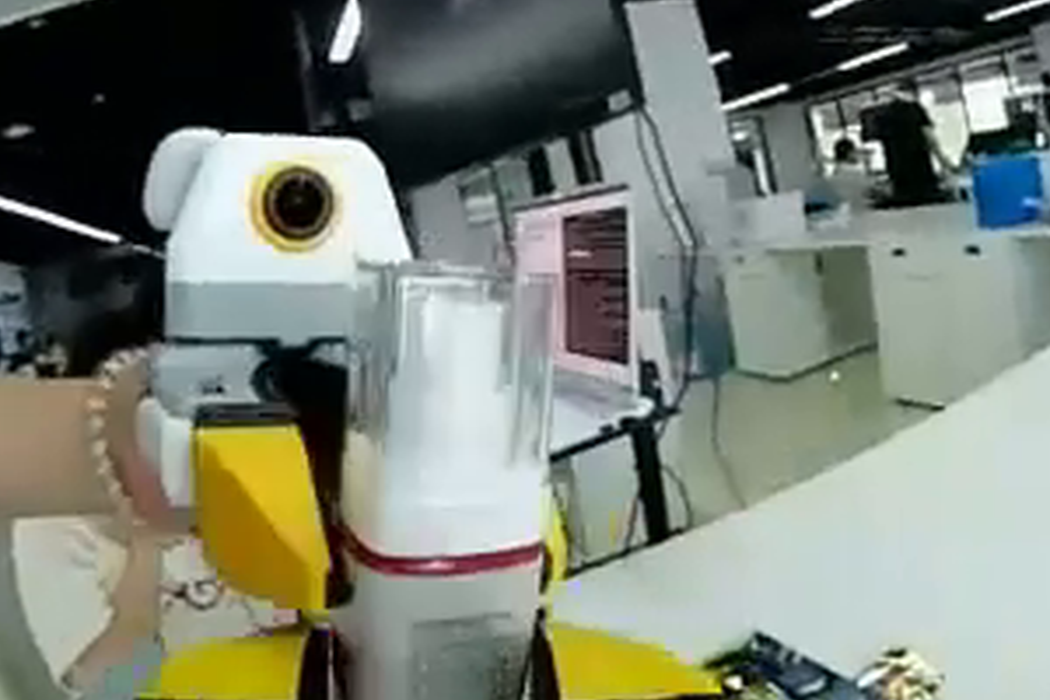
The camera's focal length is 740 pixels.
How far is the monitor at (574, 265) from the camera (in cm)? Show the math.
True size ≈ 22.4 cm
Opposite edges: (570, 195), (581, 377)
Apparent size = √((581 - 570)² + (377 - 195)²) = 182 px
Distance from the camera = focal length × true size / apparent size = 740 × 22.4 / 182 = 91.1 cm
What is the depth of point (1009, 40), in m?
4.288
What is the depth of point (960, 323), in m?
2.301
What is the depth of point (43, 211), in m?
4.845
